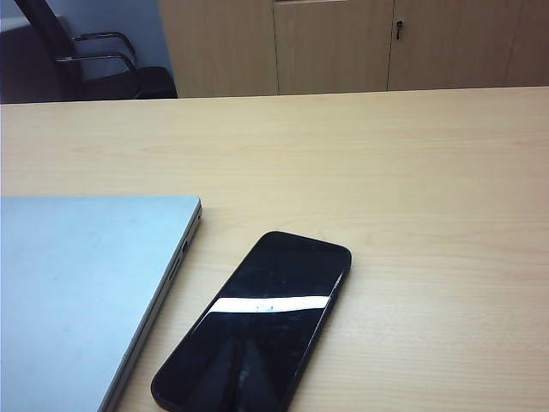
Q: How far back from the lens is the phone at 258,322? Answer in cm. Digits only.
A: 26
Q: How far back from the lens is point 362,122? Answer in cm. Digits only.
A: 57
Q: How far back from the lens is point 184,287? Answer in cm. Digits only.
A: 31
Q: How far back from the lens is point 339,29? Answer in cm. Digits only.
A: 171
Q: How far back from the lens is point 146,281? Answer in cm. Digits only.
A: 29
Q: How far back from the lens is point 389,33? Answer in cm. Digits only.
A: 170
